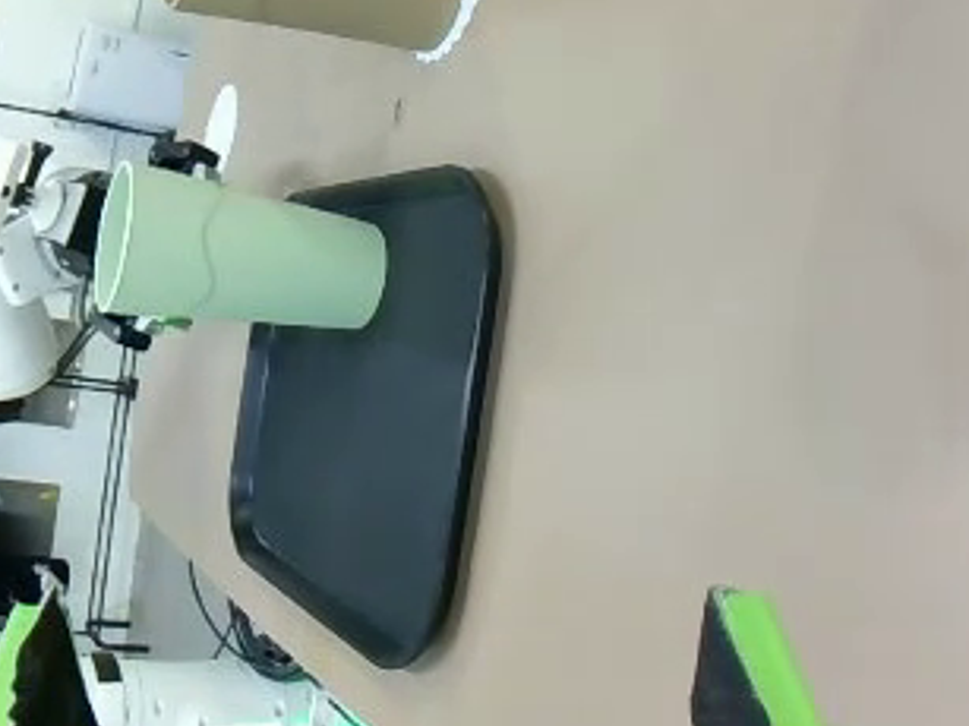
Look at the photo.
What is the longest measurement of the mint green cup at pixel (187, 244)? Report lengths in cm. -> roughly 16.7 centimeters
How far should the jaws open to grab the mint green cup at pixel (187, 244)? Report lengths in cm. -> roughly 6.9 centimeters
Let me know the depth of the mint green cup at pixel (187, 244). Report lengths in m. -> roughly 0.610 meters
